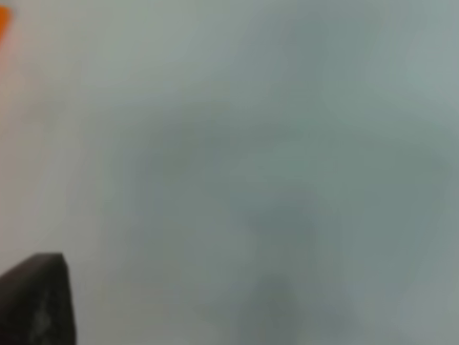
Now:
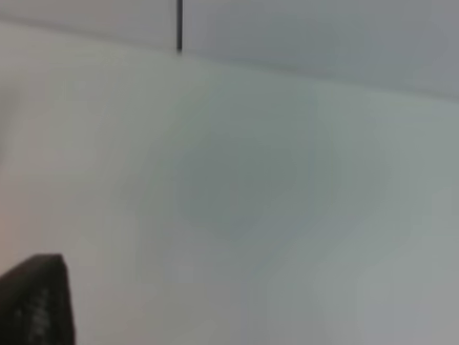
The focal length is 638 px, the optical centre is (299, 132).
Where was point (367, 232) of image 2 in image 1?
out of view
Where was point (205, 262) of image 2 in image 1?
[318, 87]
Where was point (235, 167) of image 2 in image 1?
out of view
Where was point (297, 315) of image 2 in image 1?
out of view
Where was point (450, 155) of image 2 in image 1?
out of view
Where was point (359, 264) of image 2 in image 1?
out of view
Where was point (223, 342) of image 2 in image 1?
[353, 195]
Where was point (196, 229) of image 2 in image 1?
[302, 44]
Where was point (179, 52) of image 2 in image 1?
out of view
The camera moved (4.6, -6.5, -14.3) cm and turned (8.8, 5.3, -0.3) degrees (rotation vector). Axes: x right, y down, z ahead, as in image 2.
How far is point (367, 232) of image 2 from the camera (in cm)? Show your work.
In image 1: out of view, so can't triangulate
Estimated depth ≈ 48.2 cm
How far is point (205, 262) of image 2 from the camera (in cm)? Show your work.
In image 1: (318, 87)
Lens distortion: small
Corrected for the turn = (318, 87) rotated by (-8.8, -5.3, 0.3) degrees = (259, 185)
Parallax in y = 185 − 262 = -77 px
Pixels from centre = 185 − 132 = 53 px
Depth = (focal length × move down − pixels from centre × move ahead) / parallax = (638 × (-6.5) − 53 × (-14.3)) / (-77) = (-4147 − (-757.9)) / (-77) = -3389.1 / (-77) = 44.0 cm
